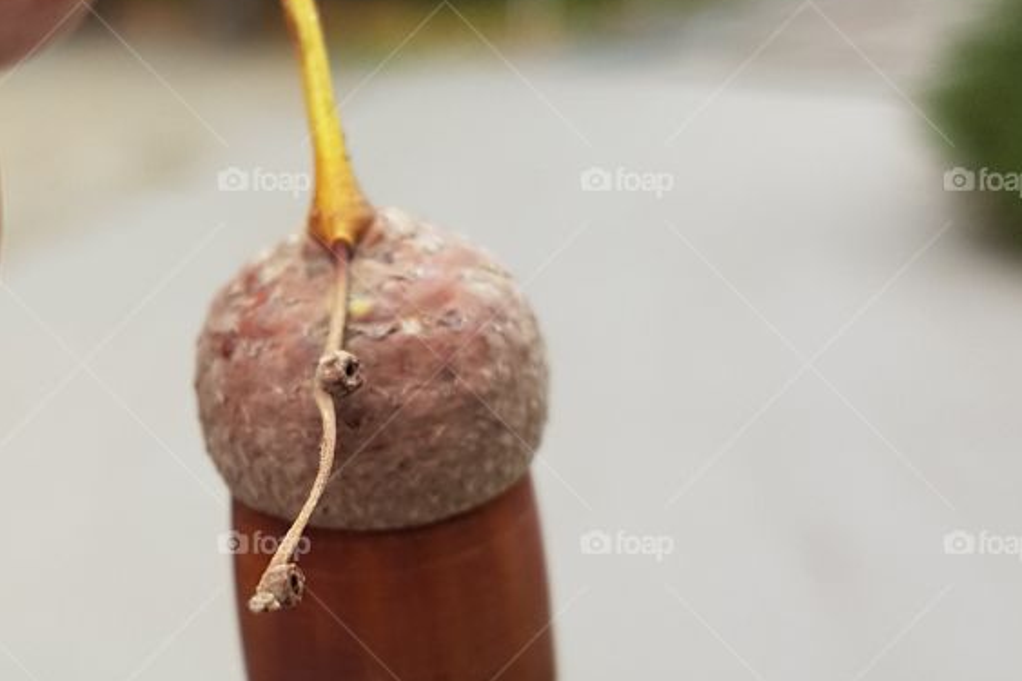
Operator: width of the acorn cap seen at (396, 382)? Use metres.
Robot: About 0.015 m, judging by the image.
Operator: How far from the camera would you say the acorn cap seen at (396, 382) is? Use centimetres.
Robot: Approximately 10.5 cm.
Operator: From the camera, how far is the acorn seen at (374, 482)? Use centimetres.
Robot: The acorn seen at (374, 482) sits about 10.6 cm away.
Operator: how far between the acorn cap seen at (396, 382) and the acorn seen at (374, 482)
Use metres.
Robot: About 0.004 m.
